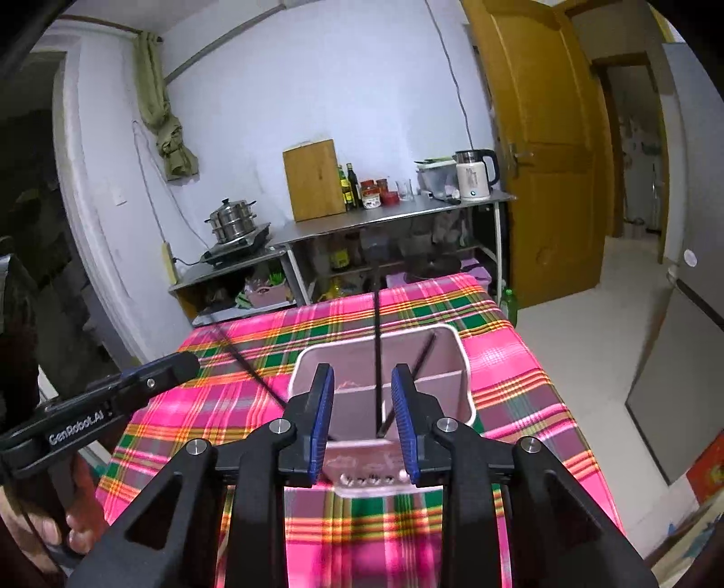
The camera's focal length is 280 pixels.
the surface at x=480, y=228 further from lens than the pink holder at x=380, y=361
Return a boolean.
true
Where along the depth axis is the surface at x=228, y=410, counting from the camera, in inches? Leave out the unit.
15.7
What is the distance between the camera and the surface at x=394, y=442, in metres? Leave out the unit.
0.192
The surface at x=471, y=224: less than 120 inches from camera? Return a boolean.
true
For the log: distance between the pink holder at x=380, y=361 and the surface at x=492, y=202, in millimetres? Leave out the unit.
1221
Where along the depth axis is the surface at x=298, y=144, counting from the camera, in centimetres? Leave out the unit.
141.3
